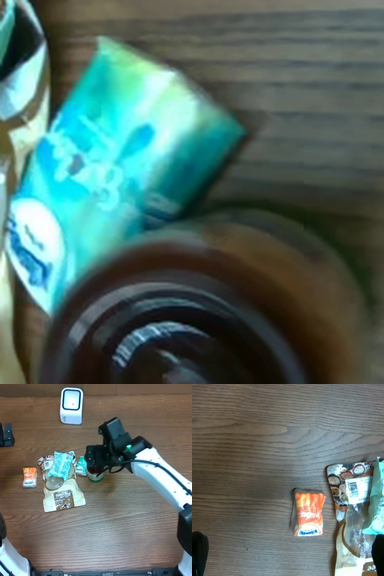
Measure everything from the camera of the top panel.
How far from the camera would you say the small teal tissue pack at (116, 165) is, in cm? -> 18.4 centimeters
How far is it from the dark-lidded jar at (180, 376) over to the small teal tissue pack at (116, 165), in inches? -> 2.7 inches
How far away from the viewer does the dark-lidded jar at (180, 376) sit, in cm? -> 13.3 centimeters
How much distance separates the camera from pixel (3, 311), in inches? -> 8.8 inches
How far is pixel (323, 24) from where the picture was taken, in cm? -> 20.3 centimeters
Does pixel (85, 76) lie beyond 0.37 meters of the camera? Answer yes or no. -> No
